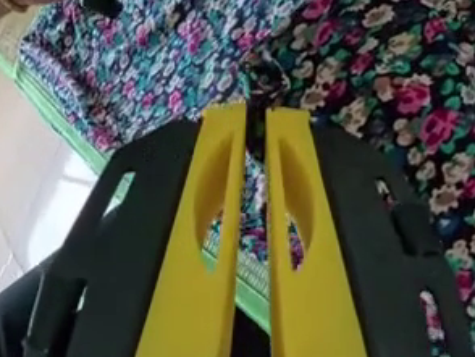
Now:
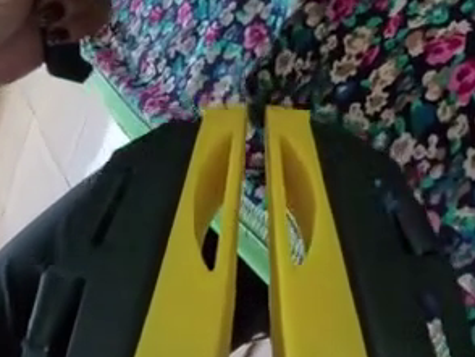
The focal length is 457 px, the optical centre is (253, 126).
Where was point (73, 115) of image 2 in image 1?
[27, 180]
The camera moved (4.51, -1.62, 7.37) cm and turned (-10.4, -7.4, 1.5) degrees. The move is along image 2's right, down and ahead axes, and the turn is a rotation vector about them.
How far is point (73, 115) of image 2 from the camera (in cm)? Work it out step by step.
Match in image 1: (27, 180)
Lens distortion: too large to triangulate
Estimated depth ≈ 217.2 cm
